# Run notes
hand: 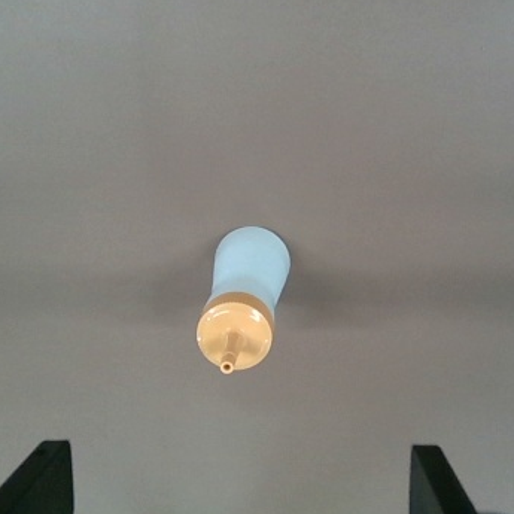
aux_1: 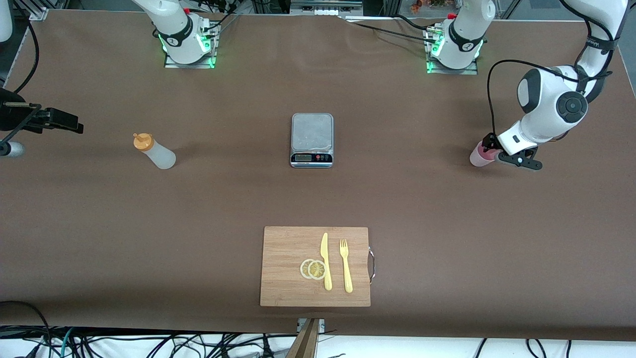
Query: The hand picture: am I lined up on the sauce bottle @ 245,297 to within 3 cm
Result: yes
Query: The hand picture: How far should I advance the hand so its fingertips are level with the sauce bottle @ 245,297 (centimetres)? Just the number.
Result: 24.8
